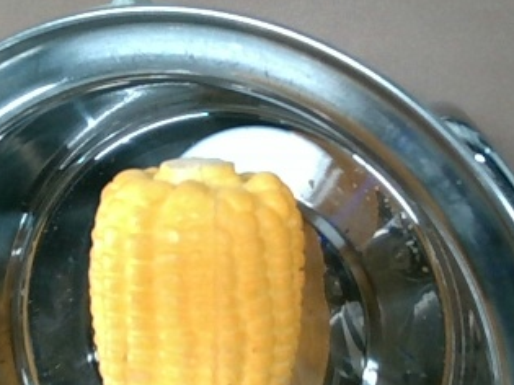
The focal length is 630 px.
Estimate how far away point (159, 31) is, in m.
0.17
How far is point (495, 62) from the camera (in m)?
0.28
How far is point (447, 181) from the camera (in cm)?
16.3
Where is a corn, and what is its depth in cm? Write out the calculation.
Pixel: (196, 255)
Edges: (103, 378), (289, 378)
Span in the image = 289 − 103 = 186 px
Real span ≈ 4.4 cm
Distance from the camera = focal length × real span ÷ span in the image = 630 × 4.4 ÷ 186 = 14.9 cm
